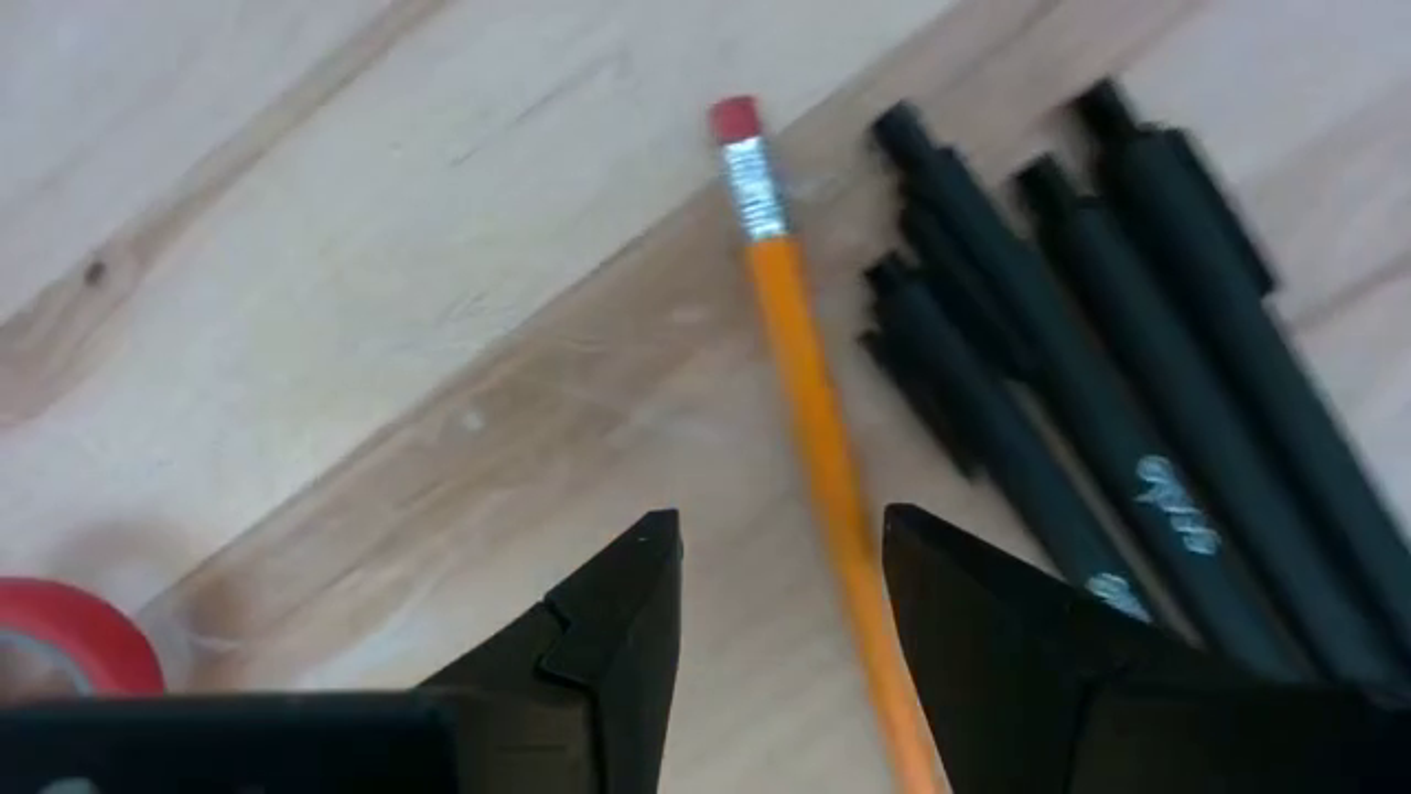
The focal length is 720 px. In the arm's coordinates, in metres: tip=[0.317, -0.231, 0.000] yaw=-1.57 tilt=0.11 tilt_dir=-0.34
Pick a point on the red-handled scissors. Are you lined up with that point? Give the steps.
Red-handled scissors: pixel (80, 640)
Where the gripper would land: (773, 515)
Gap right in the image ≈ -0.103 m
Gap up in the image ≈ -0.014 m
Image right, in the arm's axes = (cos(yaw), sin(yaw)) = (cos(-1.57), sin(-1.57)) = (0.001, -1.000)
Image up, in the arm's axes = (-sin(yaw), cos(yaw)) = (1.000, 0.001)
Move = gap right × image right + gap up × image up = -0.103 × (0.001, -1.000) + (-0.014) × (1.000, 0.001) = (-0.014, 0.103) m
Goal = tip + move = (0.317, -0.231) + (-0.014, 0.103) = (0.303, -0.128) m
Distance to move = √((-0.014)² + 0.103²) = 0.104 m
Lined up (within 0.02 m)? 0.104 ≥ 0.02, so no
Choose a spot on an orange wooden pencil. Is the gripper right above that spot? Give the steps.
Orange wooden pencil: pixel (816, 420)
Where the gripper would land: (773, 515)
Gap right in the image ≈ 0.006 m
Gap up in the image ≈ 0.016 m
Image right, in the arm's axes = (cos(yaw), sin(yaw)) = (cos(-1.57), sin(-1.57)) = (0.001, -1.000)
Image up, in the arm's axes = (-sin(yaw), cos(yaw)) = (1.000, 0.001)
Move = gap right × image right + gap up × image up = 0.006 × (0.001, -1.000) + 0.016 × (1.000, 0.001) = (0.016, -0.006) m
Goal = tip + move = (0.317, -0.231) + (0.016, -0.006) = (0.333, -0.237) m
Distance to move = √(0.016² + (-0.006)²) = 0.017 m
Lined up (within 0.02 m)? 0.017 < 0.02, so yes
